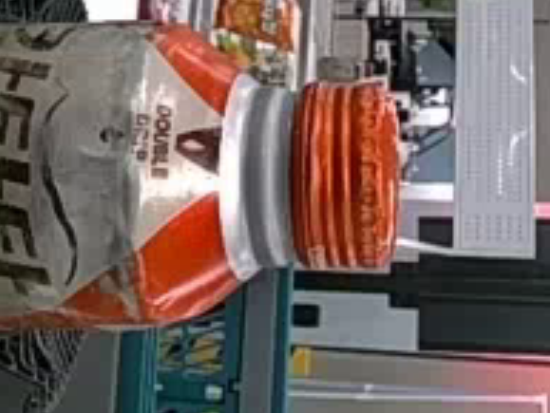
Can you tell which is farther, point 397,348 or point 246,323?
point 397,348

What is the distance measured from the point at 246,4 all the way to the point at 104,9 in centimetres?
95.2

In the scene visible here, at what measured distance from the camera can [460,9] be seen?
1.559 m

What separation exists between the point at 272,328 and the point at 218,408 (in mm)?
87

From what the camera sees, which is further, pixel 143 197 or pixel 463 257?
pixel 463 257

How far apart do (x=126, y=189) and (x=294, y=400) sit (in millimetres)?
2258

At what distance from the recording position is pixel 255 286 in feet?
1.780

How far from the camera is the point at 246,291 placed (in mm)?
546

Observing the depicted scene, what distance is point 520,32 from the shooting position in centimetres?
151.7

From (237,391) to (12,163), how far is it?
460 millimetres

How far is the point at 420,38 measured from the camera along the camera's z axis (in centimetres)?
799.2

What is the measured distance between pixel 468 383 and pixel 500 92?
1.097 metres

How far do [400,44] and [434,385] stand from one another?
6675mm

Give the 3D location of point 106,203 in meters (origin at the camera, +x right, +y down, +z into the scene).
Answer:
(-0.029, -0.001, 0.110)

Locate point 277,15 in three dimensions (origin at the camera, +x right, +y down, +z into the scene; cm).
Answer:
(1.0, -50.7, 161.8)

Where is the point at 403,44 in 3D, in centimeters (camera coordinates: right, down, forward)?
(172.8, -218.3, 809.9)

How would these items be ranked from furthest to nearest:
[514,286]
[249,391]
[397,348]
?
[397,348]
[514,286]
[249,391]

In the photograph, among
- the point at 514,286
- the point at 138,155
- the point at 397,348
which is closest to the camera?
the point at 138,155

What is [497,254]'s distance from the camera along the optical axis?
57.42 inches

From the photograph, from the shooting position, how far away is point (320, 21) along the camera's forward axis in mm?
1521

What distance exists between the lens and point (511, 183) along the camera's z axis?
1.474m

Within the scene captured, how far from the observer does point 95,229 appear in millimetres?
110
